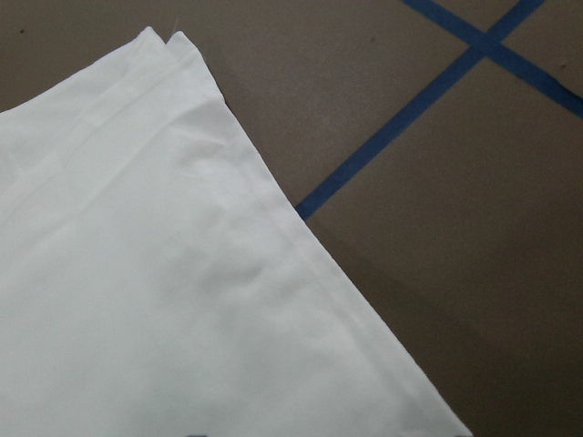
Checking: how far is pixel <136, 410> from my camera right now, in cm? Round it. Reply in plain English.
The z-distance from the camera to pixel <136, 410> is 22 centimetres.
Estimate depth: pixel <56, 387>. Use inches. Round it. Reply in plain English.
Looking through the camera, pixel <56, 387> is about 9 inches away.
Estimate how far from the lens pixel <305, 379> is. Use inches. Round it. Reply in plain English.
The estimated depth of pixel <305, 379> from the camera is 8 inches.
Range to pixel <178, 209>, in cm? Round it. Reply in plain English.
The z-distance from the camera to pixel <178, 209> is 25 centimetres.
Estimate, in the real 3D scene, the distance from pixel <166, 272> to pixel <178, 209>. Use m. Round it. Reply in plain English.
Pixel <166, 272> and pixel <178, 209> are 0.04 metres apart.
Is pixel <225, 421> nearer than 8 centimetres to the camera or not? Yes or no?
no
